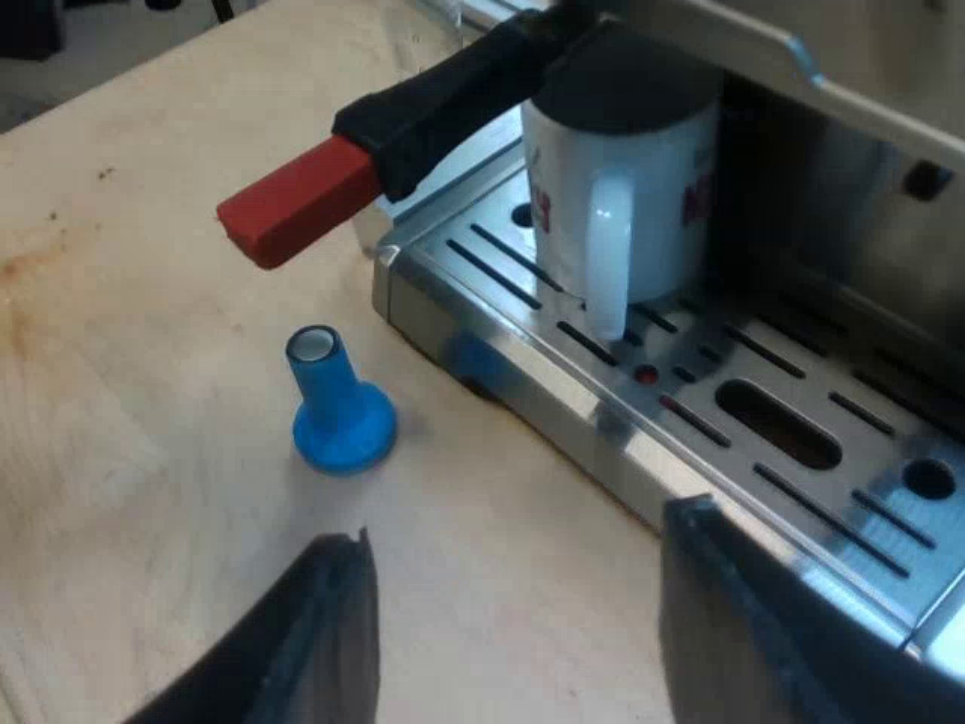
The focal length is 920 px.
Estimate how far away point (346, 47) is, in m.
0.676
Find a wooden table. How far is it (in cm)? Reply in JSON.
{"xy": [136, 379], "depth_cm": 49.7}
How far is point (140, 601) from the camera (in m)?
0.413
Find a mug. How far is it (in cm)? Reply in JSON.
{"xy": [621, 181], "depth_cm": 34.8}
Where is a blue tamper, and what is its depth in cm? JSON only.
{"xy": [340, 404], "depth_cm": 42.3}
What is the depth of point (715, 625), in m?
0.098
